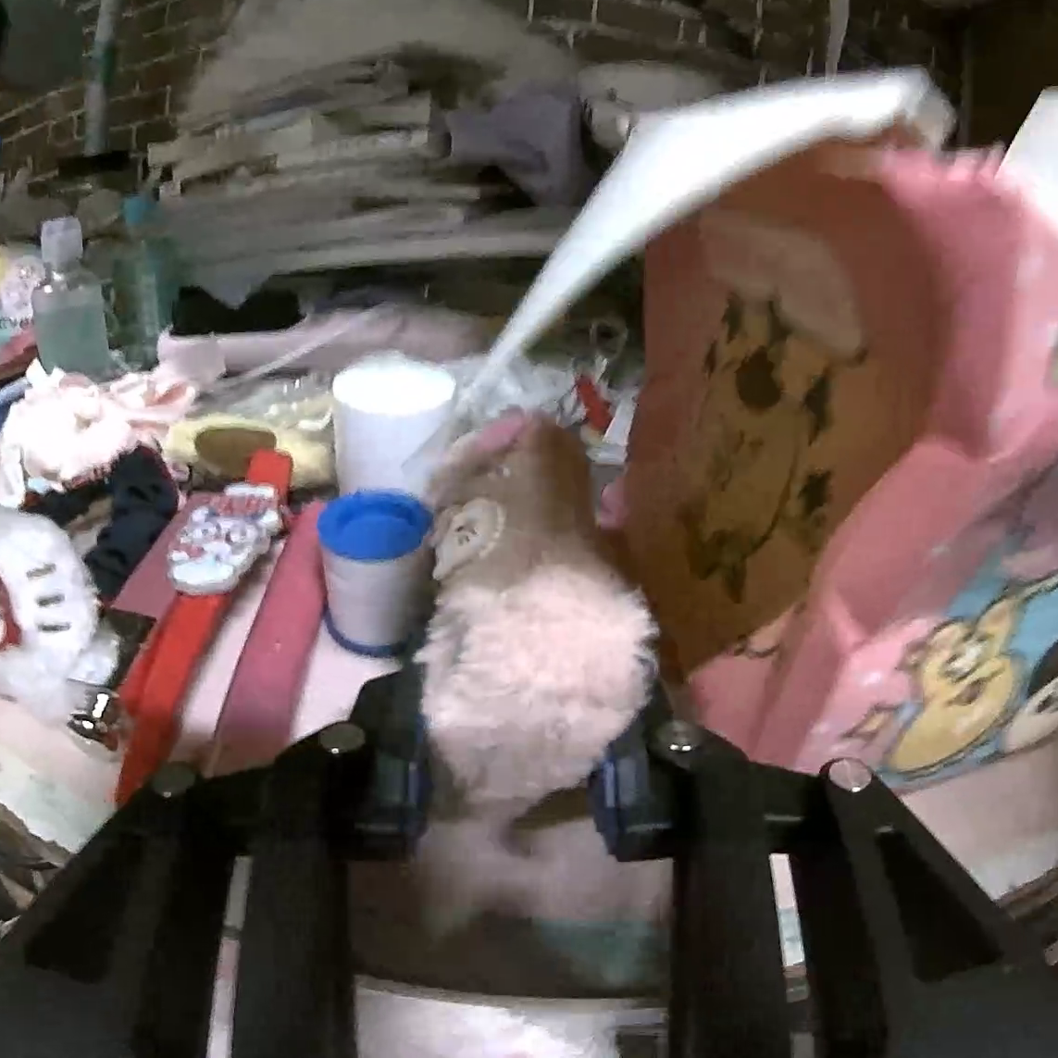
### width of the blue cap at [370, 525] in millimeters? No need to be exact.
28 mm

### The blue cap at [370, 525] and the white cap at [61, 241]: distance in millimeters? No need to be exact.
286 mm

### Which one is closer to the lens, the blue cap at [370, 525] or the white cap at [61, 241], in this image?
the blue cap

